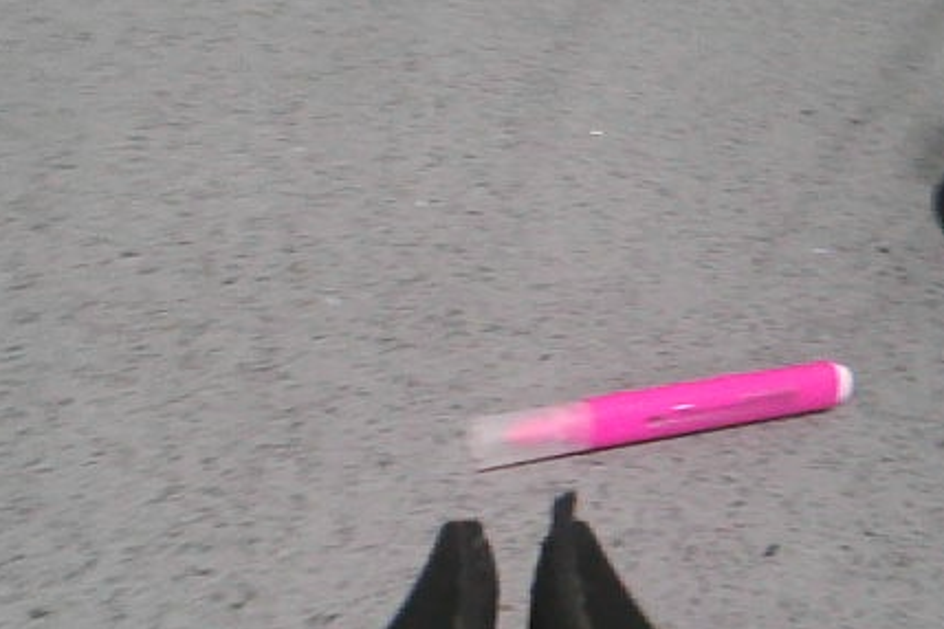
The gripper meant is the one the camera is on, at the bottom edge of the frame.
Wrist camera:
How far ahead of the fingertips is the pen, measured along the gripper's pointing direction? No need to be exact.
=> 7 inches.
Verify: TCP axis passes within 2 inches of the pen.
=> No.
